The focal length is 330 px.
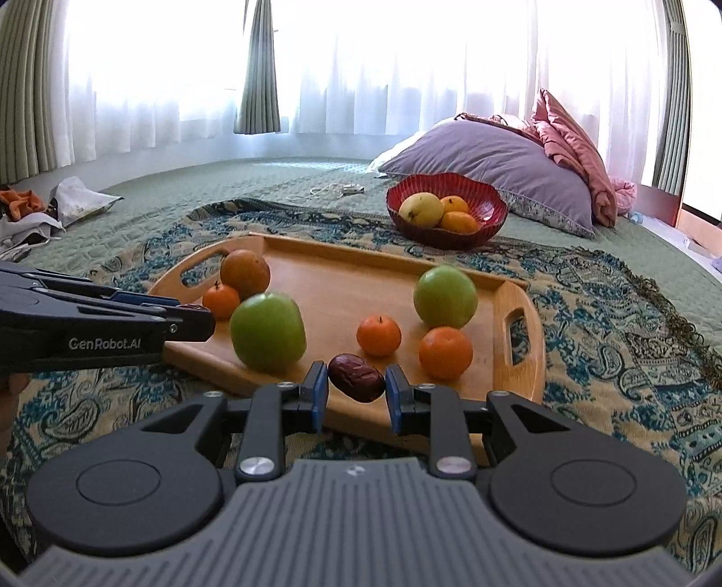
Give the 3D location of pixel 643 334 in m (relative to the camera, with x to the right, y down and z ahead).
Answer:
(0.346, 0.052, 0.303)

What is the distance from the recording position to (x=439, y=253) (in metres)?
0.49

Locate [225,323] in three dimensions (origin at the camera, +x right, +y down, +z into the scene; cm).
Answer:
(-12.4, 2.7, 29.1)

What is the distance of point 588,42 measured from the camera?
0.98 m

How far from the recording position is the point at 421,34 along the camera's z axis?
125.1 centimetres

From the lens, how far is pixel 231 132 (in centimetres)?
156.3

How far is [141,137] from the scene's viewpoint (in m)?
1.02

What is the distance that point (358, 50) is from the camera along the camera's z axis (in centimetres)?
137.6

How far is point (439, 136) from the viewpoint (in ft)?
3.16

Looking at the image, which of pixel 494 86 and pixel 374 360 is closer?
pixel 374 360

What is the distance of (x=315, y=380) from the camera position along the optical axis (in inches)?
4.46

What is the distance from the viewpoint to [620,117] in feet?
3.55

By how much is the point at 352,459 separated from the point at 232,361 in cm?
12.3

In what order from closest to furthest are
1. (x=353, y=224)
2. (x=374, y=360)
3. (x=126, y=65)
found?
(x=374, y=360) → (x=353, y=224) → (x=126, y=65)

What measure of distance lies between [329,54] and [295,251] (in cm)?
153.0

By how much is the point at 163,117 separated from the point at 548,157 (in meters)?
1.45

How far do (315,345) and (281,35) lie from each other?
73.31 inches

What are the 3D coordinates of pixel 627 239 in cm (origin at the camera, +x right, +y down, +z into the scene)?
(75.1, -14.7, 72.0)

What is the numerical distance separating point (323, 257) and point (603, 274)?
1.515 feet

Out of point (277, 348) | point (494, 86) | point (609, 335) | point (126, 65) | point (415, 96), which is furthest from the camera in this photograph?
point (415, 96)

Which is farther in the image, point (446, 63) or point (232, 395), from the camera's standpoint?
point (446, 63)

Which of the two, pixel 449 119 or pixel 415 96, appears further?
pixel 415 96

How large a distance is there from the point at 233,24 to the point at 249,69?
0.36 meters
